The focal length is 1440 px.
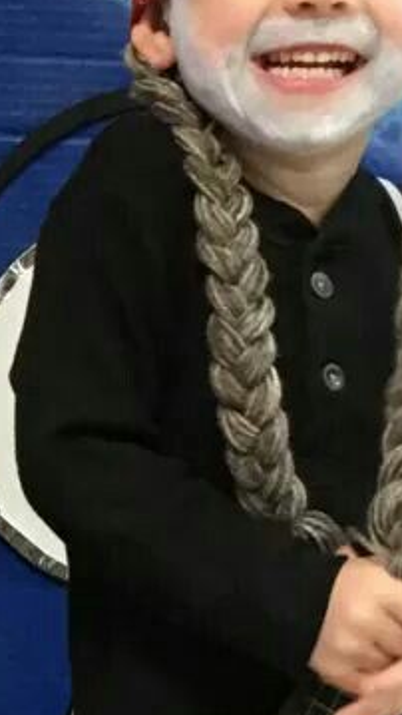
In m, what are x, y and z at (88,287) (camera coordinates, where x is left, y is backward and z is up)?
(0.06, -0.84, 0.04)

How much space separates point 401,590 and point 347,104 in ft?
0.93

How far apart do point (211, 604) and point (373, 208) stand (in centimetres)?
29

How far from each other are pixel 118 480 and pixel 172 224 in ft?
0.53

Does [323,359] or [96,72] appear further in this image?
[96,72]

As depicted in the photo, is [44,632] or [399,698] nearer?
[399,698]

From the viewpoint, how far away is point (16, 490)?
137 centimetres

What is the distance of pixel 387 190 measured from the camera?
961 millimetres

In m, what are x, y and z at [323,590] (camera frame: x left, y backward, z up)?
(-0.07, -0.78, -0.13)

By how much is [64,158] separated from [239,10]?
54cm

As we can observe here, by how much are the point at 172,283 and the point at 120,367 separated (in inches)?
2.5

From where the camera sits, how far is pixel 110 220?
852 millimetres

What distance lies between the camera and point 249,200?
86cm

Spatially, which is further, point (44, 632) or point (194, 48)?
point (44, 632)

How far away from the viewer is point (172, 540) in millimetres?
794

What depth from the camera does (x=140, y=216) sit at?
0.85 meters

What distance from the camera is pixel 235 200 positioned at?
85 centimetres

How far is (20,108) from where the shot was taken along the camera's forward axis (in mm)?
1343

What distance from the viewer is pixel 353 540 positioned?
85 centimetres

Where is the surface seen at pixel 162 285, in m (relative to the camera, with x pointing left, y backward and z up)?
(0.02, -0.85, 0.04)

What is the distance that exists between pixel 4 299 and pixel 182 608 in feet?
1.99
